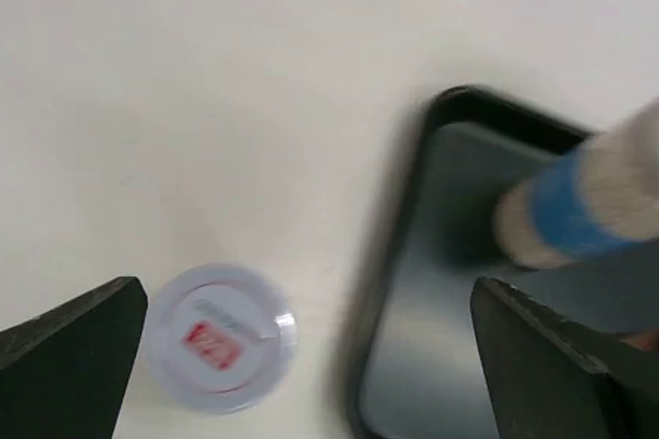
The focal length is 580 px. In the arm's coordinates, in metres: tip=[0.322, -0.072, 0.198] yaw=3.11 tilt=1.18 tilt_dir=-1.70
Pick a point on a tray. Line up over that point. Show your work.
Tray: pixel (439, 354)
Where the gripper would land: (263, 331)
Gap right in the image ≈ 0.117 m
Gap up in the image ≈ -0.002 m
Image right, in the arm's axes = (cos(yaw), sin(yaw)) = (cos(3.11), sin(3.11)) = (-1.000, 0.032)
Image up, in the arm's axes = (-sin(yaw), cos(yaw)) = (-0.032, -1.000)
Move = gap right · image right + gap up · image up = 0.117 · (-1.000, 0.032) + (-0.002) · (-0.032, -1.000) = (-0.117, 0.006) m
New position = tip + move = (0.322, -0.072) + (-0.117, 0.006) = (0.205, -0.066) m
Length of the move = √((-0.117)² + 0.006²) = 0.117 m
Lined up already (within 0.02 m)? 0.117 ≥ 0.02, so no
